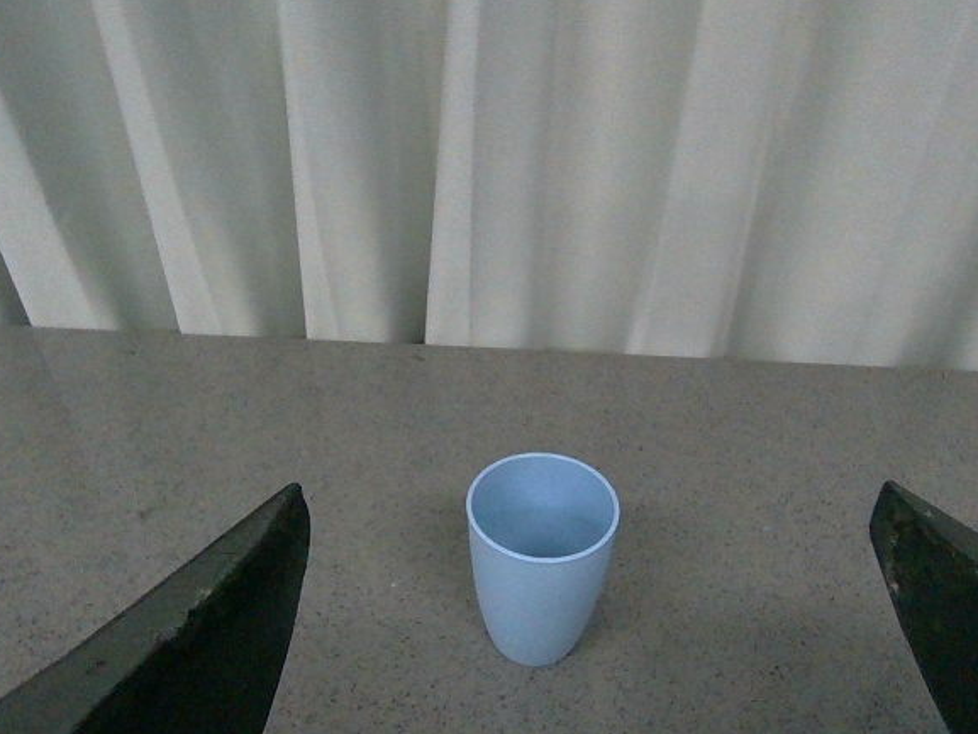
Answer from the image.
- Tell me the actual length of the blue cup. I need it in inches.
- 4.6 in.
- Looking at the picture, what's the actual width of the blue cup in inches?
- 2.7 in.
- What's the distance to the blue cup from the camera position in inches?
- 15.4 in.
